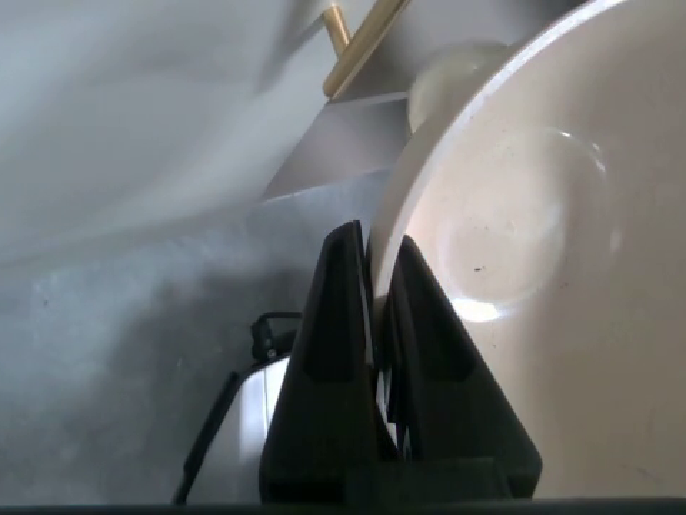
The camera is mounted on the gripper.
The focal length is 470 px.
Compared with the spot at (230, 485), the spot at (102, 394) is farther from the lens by 6.1 inches.
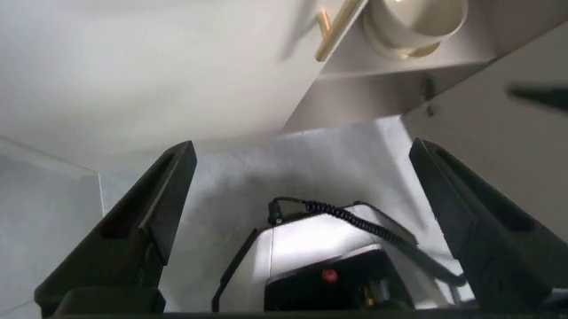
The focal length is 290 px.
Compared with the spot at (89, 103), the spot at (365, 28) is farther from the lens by 3.4 inches.
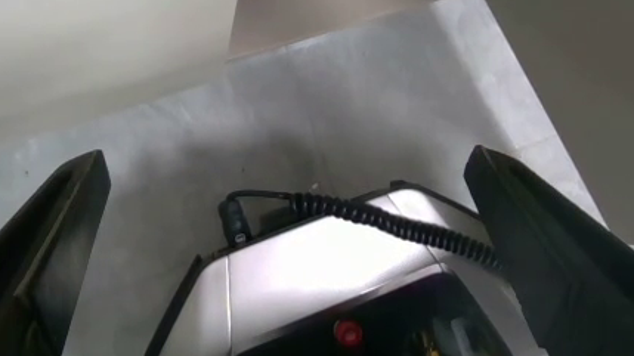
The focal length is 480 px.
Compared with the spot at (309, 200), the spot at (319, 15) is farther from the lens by 3.3 inches.
